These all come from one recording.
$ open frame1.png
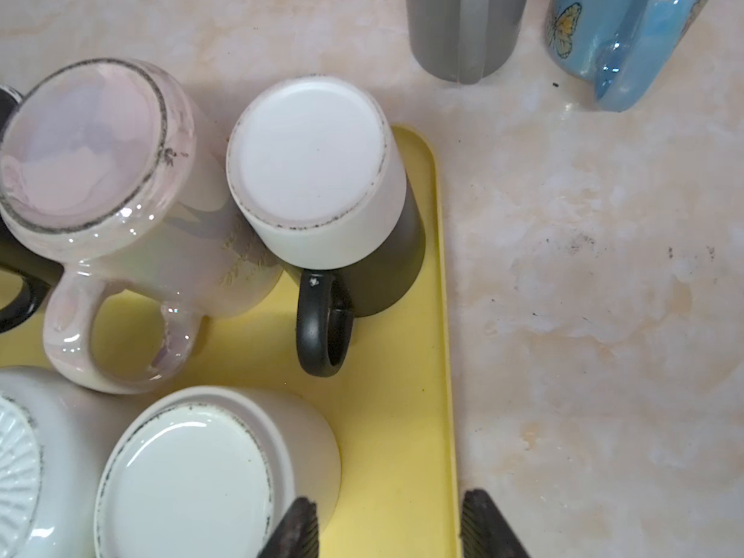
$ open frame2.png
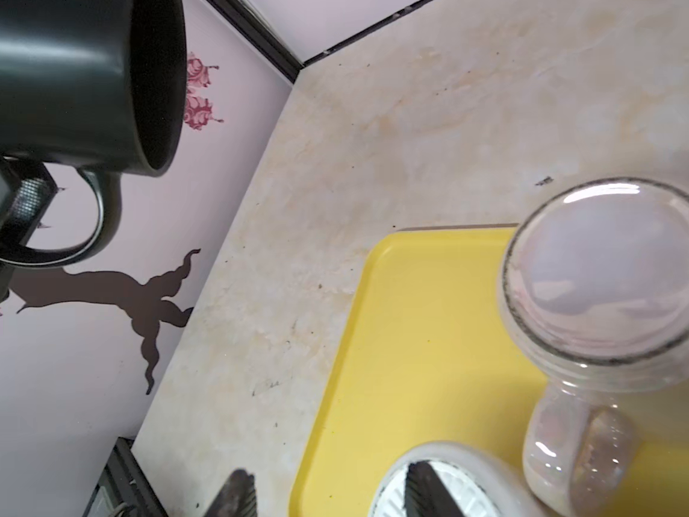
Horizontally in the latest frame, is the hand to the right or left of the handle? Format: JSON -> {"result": "left"}
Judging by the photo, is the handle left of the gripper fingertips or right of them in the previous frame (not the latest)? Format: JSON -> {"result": "left"}
